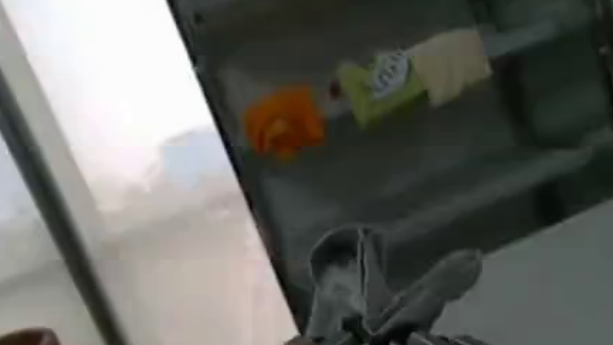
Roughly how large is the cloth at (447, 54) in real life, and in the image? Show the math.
Actual size: about 15.2 cm
Edge pixels: (438, 35), (465, 89)
Apparent size = sqrt((465 - 438)^2 + (89 - 35)^2) = 60 px
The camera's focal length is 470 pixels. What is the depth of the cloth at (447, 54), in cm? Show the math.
Depth = focal length * actual size / apparent size = 470 * 15.2 / 60 = 119.1 cm
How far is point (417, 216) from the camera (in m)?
1.273
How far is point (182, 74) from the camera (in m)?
1.617
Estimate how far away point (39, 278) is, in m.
1.689
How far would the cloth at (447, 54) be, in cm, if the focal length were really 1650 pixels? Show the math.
Depth = focal length * actual size / apparent size = 1650 * 15.2 / 60 = 418.0 cm
